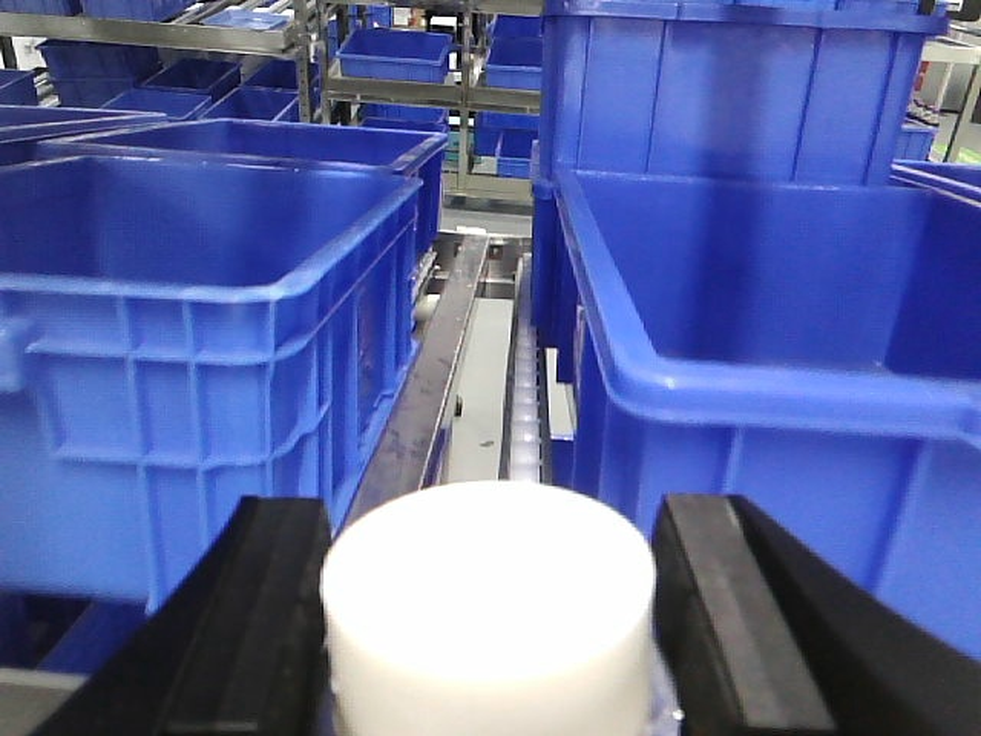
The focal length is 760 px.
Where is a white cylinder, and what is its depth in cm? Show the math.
Location: (488, 604)
Edges: (325, 608), (650, 608)
Size in pixels = 650 - 325 = 325 px
Actual size ≈ 3.9 cm
Distance = focal length * actual size / size in pixels = 760 * 3.9 / 325 = 9.1 cm
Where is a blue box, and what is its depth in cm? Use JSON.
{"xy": [206, 345], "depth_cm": 31.2}
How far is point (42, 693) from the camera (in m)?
0.301
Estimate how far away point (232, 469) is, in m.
0.336
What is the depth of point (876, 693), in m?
0.071
